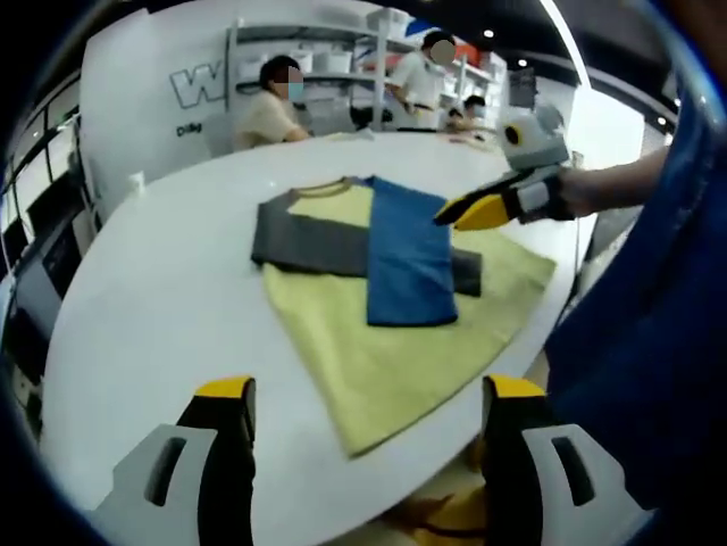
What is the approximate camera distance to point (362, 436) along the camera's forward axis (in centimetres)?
14.2

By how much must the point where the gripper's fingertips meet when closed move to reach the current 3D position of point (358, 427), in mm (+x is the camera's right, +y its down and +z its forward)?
(-5, 58, 23)

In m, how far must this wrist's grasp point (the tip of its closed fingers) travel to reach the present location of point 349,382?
0.062

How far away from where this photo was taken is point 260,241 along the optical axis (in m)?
0.300

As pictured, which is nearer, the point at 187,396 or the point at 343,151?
the point at 187,396

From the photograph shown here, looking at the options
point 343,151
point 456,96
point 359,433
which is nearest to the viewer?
point 359,433

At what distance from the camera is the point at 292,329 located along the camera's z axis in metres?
0.211

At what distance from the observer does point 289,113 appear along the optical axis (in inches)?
44.39

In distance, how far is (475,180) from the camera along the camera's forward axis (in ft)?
2.024

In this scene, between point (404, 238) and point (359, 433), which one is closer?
point (359, 433)

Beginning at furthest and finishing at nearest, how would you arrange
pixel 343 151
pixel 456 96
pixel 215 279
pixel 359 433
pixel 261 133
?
pixel 456 96 > pixel 261 133 > pixel 343 151 > pixel 215 279 > pixel 359 433

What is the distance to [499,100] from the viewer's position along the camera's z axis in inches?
130.70

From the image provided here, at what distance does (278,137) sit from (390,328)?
1186 mm

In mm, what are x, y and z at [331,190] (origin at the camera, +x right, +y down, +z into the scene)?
(-77, -168, 462)

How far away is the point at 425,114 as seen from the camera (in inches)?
57.69

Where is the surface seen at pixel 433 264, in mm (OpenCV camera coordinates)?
(78, -12, 289)

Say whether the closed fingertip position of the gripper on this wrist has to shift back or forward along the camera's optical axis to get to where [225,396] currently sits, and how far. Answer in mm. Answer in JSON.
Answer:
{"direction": "back", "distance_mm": 45}

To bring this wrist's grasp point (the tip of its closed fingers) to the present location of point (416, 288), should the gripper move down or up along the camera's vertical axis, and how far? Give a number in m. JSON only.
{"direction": "up", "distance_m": 0.036}

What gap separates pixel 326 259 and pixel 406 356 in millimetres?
148

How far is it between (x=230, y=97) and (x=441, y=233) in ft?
7.402

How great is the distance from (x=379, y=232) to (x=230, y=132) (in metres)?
1.540

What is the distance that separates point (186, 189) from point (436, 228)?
0.691 meters

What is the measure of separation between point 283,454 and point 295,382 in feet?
0.200

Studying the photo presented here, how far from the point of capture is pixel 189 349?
18.0 centimetres

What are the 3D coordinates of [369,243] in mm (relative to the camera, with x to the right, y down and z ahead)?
(0, -40, 317)

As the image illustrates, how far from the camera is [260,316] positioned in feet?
0.726

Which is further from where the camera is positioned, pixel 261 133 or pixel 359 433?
pixel 261 133
